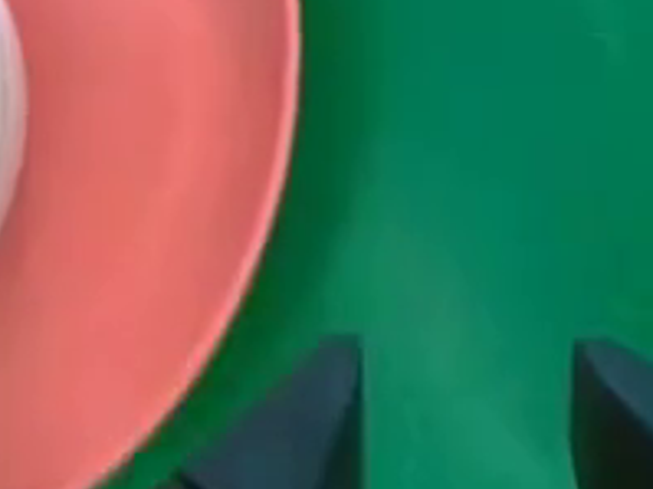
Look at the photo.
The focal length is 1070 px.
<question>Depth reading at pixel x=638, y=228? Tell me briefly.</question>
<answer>The image puts pixel x=638, y=228 at a depth of 24.3 centimeters.</answer>
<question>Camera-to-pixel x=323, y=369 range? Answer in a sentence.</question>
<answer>From where the picture was taken, pixel x=323, y=369 is about 9.6 centimeters away.</answer>
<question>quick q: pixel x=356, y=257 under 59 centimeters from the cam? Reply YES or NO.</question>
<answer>YES</answer>
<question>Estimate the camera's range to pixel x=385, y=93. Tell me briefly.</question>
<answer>Pixel x=385, y=93 sits 26.4 centimeters from the camera.</answer>
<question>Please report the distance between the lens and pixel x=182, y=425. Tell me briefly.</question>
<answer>Pixel x=182, y=425 lies at roughly 27.8 centimeters from the camera.</answer>
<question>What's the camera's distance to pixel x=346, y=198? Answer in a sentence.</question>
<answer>Relative to the camera, pixel x=346, y=198 sits at a depth of 26.7 centimeters.</answer>
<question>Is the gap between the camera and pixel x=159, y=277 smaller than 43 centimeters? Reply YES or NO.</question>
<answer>YES</answer>
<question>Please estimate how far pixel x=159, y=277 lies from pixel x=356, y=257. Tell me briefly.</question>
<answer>As the crow flies, pixel x=159, y=277 to pixel x=356, y=257 is 4.8 centimeters.</answer>
